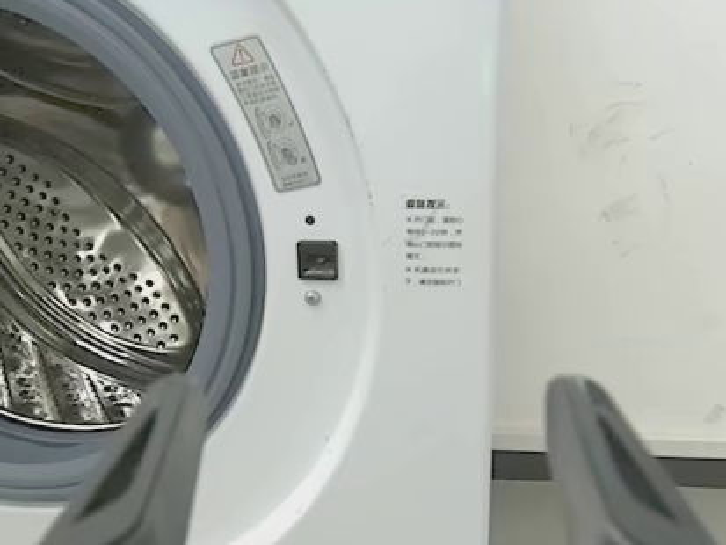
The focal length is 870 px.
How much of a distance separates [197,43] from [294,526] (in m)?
0.281

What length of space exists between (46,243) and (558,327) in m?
0.604

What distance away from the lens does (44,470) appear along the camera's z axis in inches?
21.86

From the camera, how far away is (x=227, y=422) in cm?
52.6

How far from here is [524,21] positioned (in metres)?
0.986

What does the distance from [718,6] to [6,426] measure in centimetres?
81.7

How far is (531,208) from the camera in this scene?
1042mm

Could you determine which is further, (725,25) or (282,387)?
(725,25)

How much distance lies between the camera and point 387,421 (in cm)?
48.7

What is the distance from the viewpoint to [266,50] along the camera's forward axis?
453mm

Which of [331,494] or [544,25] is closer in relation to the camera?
[331,494]

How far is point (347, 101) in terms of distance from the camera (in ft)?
1.434

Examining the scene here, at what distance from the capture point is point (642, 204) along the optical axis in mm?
1025

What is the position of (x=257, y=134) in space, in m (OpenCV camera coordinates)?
(-0.056, -0.073, 0.469)

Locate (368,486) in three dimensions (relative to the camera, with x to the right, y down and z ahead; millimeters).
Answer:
(2, 124, 503)

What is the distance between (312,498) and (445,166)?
0.212 metres

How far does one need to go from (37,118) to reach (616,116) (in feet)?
2.028

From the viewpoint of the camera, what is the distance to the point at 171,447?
9.7 cm

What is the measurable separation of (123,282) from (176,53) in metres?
0.483

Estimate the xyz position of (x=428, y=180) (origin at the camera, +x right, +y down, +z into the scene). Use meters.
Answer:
(0.032, -0.046, 0.443)
